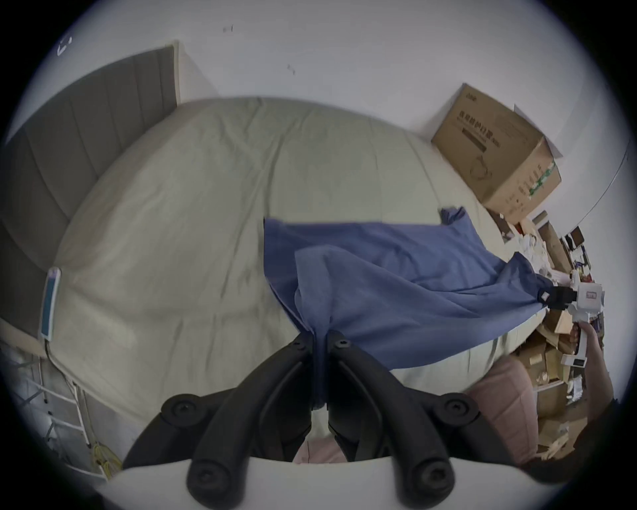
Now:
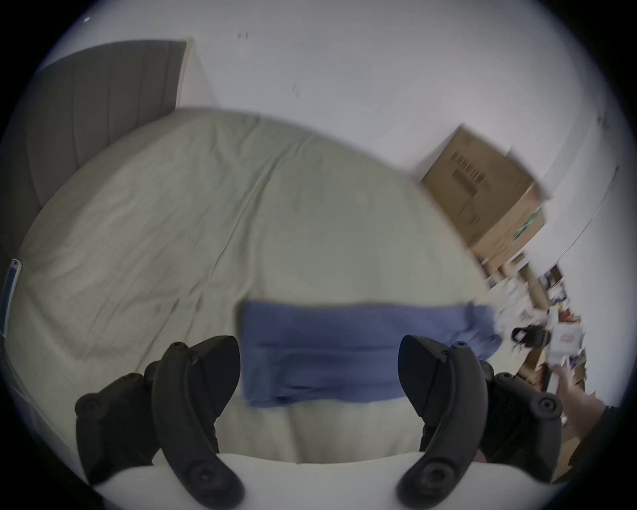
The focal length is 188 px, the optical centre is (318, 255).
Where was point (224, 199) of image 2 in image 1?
[241, 177]
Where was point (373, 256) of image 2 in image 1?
[379, 211]
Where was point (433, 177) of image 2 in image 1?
[442, 135]
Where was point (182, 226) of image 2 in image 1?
[210, 205]
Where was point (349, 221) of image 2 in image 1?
[355, 183]
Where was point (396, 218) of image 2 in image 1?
[403, 177]
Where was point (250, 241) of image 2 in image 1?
[268, 208]
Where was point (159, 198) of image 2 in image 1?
[185, 186]
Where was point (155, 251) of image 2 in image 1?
[190, 228]
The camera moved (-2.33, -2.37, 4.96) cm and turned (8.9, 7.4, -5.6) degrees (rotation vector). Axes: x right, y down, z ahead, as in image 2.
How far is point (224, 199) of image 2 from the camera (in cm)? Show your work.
In image 1: (241, 177)
Lens distortion: too large to triangulate
Depth ≈ 30.0 cm
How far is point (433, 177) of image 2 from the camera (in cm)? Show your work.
In image 1: (442, 135)
Lens distortion: too large to triangulate
Depth ≈ 98.6 cm
